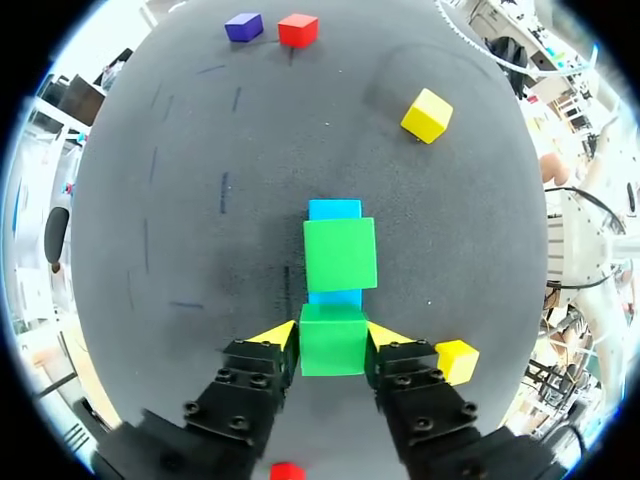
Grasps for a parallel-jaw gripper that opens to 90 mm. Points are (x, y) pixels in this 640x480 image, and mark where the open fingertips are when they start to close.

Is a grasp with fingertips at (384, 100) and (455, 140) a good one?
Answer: Yes

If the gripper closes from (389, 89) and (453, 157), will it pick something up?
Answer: Yes

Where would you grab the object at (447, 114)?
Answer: [[396, 103], [446, 138]]

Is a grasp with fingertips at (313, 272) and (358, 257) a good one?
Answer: No

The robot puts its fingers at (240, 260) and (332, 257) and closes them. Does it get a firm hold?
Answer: No

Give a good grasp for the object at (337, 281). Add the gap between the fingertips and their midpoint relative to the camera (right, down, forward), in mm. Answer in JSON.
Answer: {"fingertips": [[285, 255], [378, 251]], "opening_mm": 52, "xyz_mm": [2, 5, 116]}

